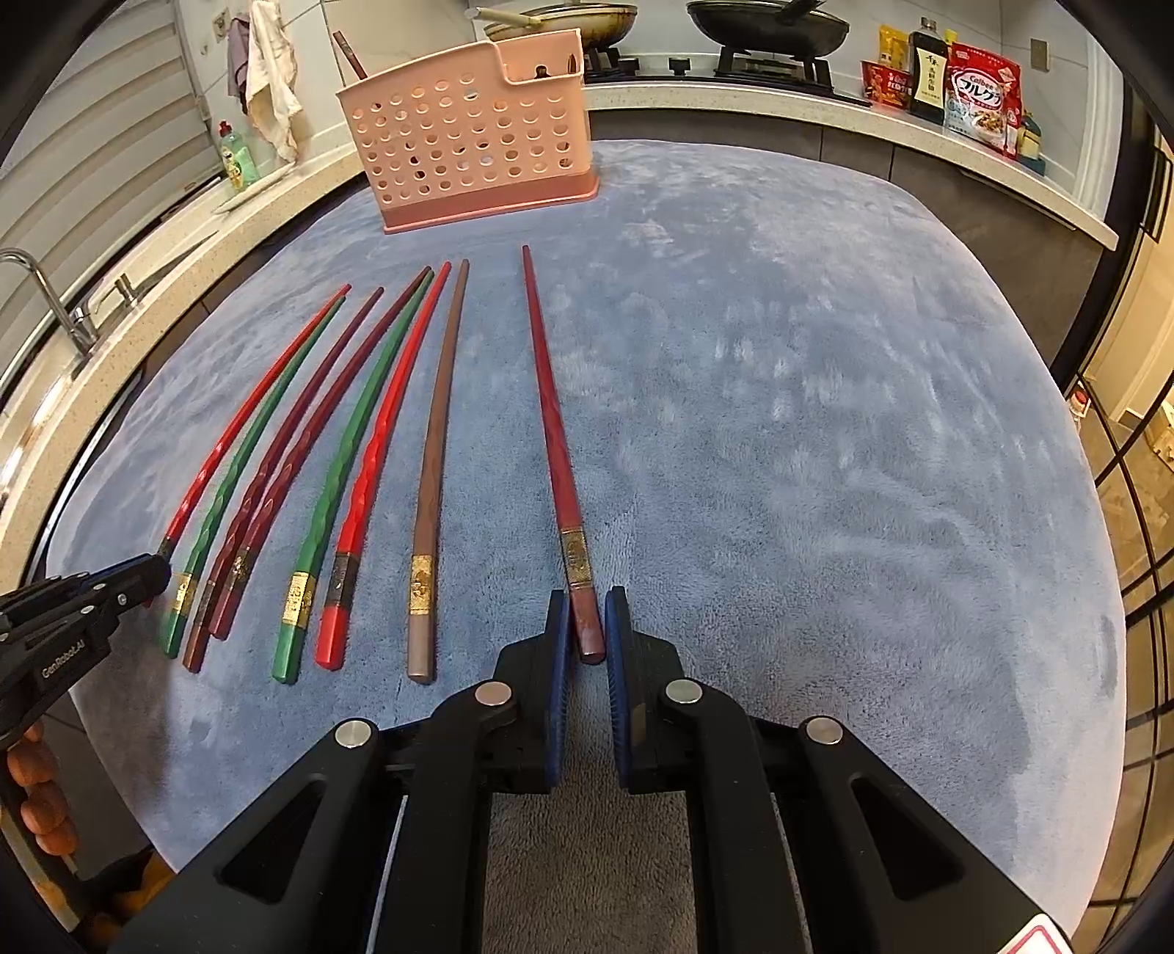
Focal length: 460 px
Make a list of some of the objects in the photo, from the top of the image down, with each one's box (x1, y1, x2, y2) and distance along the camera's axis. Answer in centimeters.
- brown chopstick: [406, 260, 469, 683]; 12.2 cm
- bright red chopstick: [315, 261, 451, 670]; 12.0 cm
- green chopstick: [272, 274, 435, 685]; 13.1 cm

